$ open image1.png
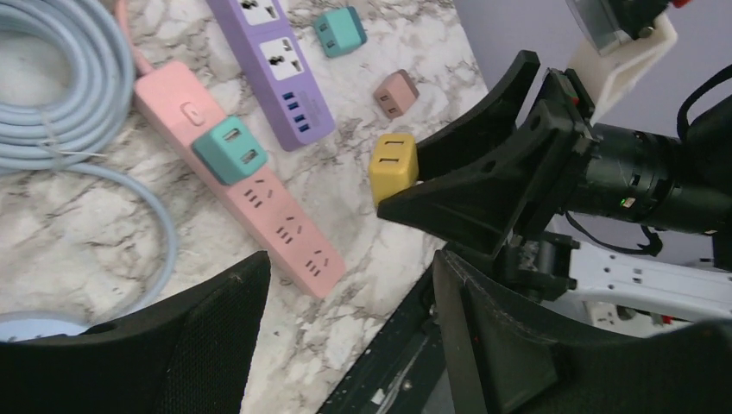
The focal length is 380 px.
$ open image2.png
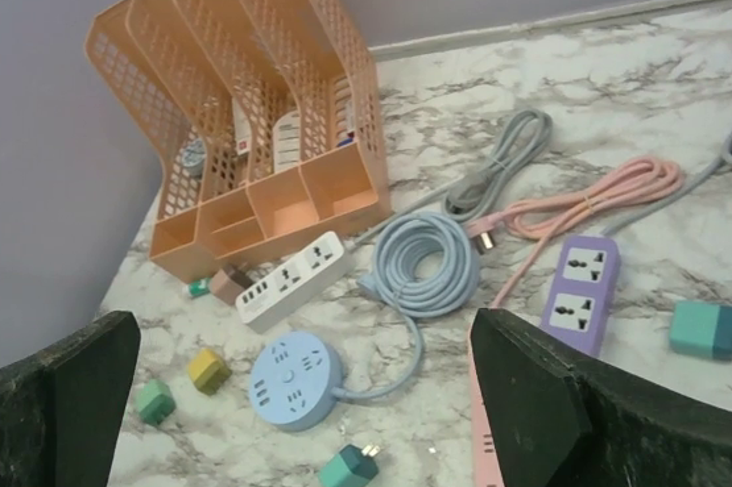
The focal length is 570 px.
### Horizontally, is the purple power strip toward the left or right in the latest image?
Right.

